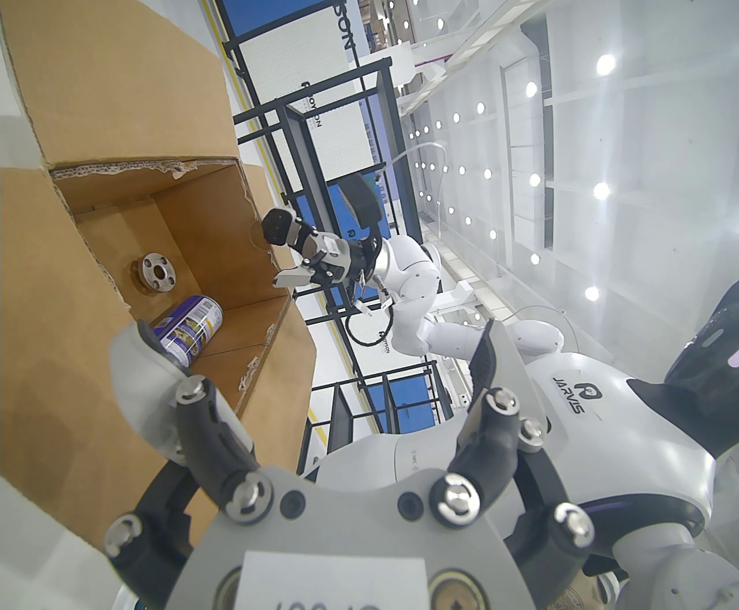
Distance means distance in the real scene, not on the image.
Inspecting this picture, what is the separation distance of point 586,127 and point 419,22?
326.1cm

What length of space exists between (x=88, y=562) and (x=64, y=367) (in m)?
0.277

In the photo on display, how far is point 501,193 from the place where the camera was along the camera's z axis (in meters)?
5.192

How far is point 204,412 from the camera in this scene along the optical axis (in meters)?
0.076

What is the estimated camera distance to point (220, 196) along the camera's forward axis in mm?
418

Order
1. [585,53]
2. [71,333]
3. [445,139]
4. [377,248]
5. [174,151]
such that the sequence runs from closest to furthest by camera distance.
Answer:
[71,333]
[174,151]
[377,248]
[585,53]
[445,139]

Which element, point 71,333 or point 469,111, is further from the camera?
point 469,111

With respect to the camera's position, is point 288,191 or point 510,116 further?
point 510,116

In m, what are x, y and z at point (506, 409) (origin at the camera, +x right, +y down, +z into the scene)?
(0.043, 0.028, 0.077)

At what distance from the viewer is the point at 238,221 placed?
0.434m

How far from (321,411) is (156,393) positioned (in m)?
2.693

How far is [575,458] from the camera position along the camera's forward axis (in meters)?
0.342

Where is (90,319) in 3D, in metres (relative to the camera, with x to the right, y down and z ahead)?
(-0.139, 0.005, 0.140)

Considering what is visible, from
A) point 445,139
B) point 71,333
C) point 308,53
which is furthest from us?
point 445,139

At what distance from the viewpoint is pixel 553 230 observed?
4.658 m

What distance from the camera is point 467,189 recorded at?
603.6 centimetres

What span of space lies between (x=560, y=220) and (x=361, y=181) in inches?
218.32

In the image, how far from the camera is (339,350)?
353.5cm

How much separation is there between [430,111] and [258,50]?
16.340 ft

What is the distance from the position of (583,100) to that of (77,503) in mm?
5608

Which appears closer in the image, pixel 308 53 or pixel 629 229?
pixel 308 53

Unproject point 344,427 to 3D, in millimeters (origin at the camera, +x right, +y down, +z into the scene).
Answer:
(-51, 743, 1750)

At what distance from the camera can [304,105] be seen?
2587 millimetres
